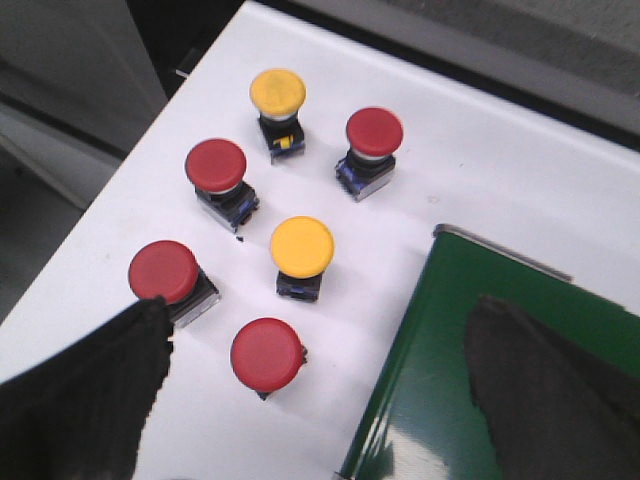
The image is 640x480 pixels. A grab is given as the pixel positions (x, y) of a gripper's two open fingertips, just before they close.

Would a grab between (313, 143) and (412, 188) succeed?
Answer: Yes

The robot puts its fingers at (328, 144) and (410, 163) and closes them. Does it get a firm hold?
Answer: Yes

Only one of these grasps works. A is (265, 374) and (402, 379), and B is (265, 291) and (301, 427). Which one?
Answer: B

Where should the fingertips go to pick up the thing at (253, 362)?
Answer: [[221, 387], [314, 334]]

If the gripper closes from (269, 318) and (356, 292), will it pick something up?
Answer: No

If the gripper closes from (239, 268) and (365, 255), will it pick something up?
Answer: Yes

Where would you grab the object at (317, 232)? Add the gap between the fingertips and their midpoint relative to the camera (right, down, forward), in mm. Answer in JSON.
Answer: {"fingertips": [[257, 262], [349, 261]], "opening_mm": 59, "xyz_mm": [-11, 28, 314]}

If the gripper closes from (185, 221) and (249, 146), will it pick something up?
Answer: Yes

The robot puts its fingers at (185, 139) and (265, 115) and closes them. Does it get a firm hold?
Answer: No

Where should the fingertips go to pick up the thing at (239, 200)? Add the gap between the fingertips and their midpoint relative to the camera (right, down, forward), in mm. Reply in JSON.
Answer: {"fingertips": [[179, 198], [264, 172]], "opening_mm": 60, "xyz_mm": [-67, -22, 334]}

